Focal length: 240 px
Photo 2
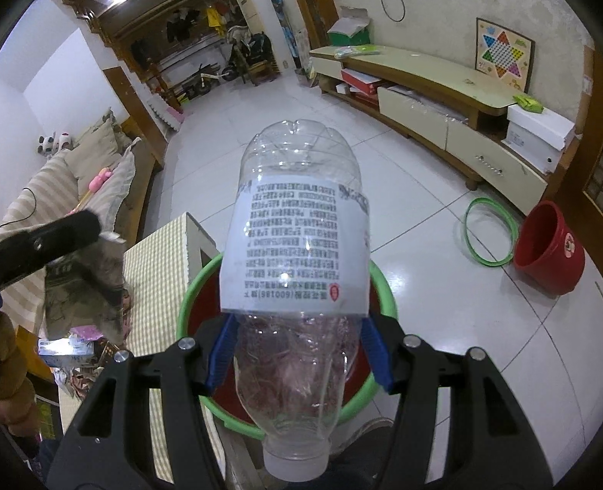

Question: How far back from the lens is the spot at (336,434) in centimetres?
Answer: approximately 50 cm

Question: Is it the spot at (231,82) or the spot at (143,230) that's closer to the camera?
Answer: the spot at (143,230)

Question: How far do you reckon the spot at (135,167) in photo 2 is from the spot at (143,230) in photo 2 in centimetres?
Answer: approximately 43 cm

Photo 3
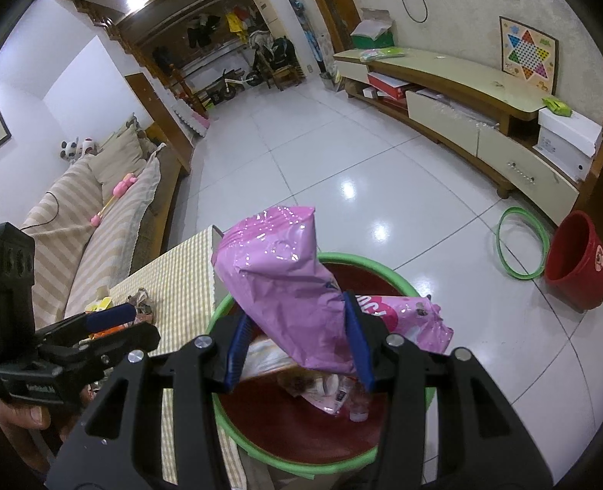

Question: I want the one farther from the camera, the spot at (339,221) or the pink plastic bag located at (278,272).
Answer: the spot at (339,221)

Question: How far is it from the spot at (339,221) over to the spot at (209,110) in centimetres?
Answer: approximately 409 cm

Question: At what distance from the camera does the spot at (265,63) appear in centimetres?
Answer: approximately 226 cm

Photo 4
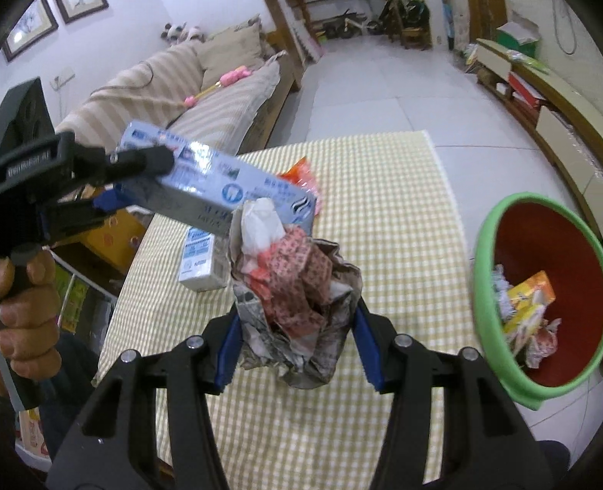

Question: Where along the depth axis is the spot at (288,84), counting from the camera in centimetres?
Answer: approximately 142 cm

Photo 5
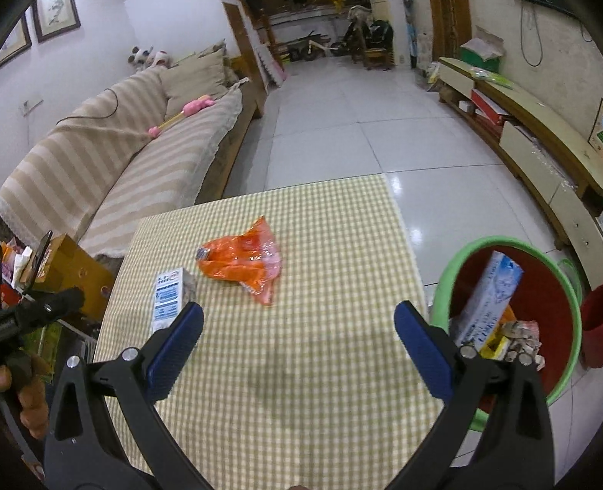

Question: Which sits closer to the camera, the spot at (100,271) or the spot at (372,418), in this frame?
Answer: the spot at (372,418)

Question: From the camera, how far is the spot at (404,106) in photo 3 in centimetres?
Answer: approximately 108 cm

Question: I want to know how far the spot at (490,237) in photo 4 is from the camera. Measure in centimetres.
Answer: approximately 17 cm

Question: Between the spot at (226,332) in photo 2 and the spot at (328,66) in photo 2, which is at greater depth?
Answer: the spot at (328,66) in photo 2

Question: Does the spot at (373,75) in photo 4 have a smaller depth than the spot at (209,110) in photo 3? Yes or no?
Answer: yes

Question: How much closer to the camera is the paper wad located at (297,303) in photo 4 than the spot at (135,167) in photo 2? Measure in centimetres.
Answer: 113 cm

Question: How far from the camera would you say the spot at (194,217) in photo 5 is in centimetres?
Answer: approximately 43 cm

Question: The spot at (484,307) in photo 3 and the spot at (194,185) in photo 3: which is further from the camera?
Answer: the spot at (194,185) in photo 3

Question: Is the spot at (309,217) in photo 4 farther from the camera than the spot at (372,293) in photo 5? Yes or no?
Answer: no

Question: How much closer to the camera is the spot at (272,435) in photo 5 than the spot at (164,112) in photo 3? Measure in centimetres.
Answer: 167 cm

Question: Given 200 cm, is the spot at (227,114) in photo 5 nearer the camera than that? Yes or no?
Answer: yes

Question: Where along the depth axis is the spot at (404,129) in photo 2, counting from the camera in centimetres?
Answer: approximately 104 cm

